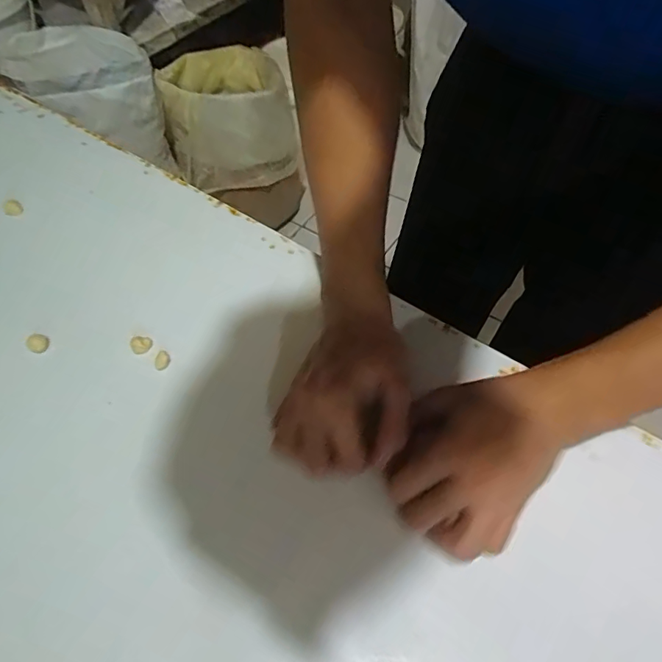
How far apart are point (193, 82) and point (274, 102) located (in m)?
0.286

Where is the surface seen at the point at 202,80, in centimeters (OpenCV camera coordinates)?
(-38.6, -75.4, 144.0)

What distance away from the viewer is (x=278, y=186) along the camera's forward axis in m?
1.445

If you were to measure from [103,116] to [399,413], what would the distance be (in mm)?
1099

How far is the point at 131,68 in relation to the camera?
1.037 m

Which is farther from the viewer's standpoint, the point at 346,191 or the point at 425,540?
the point at 346,191

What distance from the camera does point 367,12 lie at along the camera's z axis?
1.159 feet

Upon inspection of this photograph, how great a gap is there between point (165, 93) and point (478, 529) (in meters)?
1.299

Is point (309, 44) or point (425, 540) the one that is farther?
point (309, 44)

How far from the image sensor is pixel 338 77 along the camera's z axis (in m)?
0.345

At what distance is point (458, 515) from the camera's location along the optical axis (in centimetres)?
31.4

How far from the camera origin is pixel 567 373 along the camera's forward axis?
13.08 inches

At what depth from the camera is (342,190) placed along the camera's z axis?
1.237 feet

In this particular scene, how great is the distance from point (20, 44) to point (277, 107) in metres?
0.638

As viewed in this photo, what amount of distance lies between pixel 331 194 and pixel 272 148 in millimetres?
1087

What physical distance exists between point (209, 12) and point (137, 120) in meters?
0.548

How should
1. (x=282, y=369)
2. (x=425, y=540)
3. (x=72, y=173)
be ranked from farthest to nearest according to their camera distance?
(x=72, y=173) > (x=282, y=369) > (x=425, y=540)

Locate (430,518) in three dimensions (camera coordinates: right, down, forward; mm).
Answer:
(65, 123, 314)

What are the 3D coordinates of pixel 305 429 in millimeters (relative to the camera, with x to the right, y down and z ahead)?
(-19, 73, 351)

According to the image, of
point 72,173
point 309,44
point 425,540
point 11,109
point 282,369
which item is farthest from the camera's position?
point 72,173

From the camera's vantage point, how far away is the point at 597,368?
33.2cm

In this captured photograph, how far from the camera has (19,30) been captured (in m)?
1.187

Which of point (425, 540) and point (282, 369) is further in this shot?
point (282, 369)
